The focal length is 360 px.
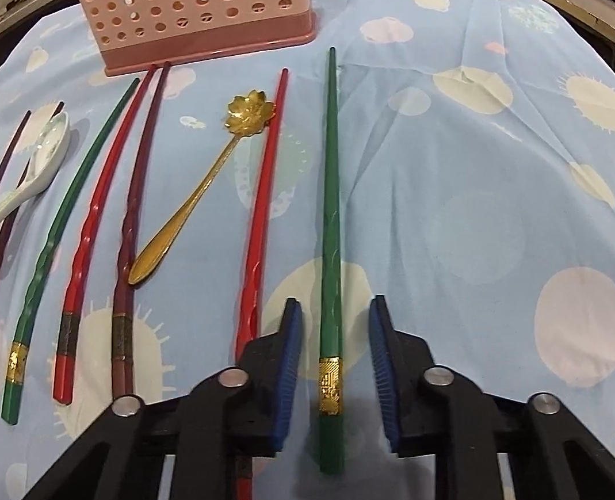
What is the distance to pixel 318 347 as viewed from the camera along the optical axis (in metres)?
0.125

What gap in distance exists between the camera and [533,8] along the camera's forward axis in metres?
0.239

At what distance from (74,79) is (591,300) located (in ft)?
1.354

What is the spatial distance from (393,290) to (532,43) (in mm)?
251

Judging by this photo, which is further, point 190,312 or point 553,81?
point 553,81

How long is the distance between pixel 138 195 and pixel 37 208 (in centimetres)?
8.3

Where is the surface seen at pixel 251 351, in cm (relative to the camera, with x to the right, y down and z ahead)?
(-1.6, 2.8, 9.6)

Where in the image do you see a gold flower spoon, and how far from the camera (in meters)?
(208,187), 0.168 meters

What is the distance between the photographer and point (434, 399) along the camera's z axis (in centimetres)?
7.3

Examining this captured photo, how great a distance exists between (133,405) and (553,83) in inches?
11.29

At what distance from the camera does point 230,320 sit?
5.24 inches

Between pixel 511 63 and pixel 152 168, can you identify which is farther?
pixel 511 63

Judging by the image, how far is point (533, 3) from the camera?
0.810ft

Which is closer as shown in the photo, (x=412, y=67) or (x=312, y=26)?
(x=412, y=67)

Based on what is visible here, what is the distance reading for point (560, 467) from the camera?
46 mm

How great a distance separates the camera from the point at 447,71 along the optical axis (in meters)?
0.197

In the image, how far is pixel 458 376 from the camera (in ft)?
0.250

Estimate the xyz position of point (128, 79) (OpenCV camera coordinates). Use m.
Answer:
(-0.148, -0.133, 0.238)
